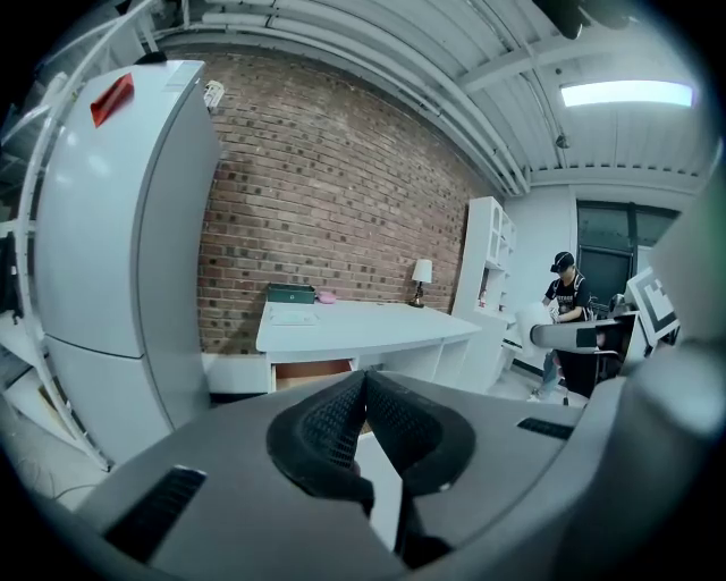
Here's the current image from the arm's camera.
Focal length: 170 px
The depth of the drawer at (307, 370) is 627 mm.
The depth of the spot at pixel (464, 150) is 1635 mm.
The depth of the spot at pixel (404, 291) is 1478 mm.
The depth of the spot at pixel (412, 310) is 1248 mm.
The depth of the spot at pixel (276, 186) is 859 mm.
The depth of the spot at pixel (323, 190) is 998 mm.
The image puts the spot at pixel (342, 369) at a depth of 697 mm.
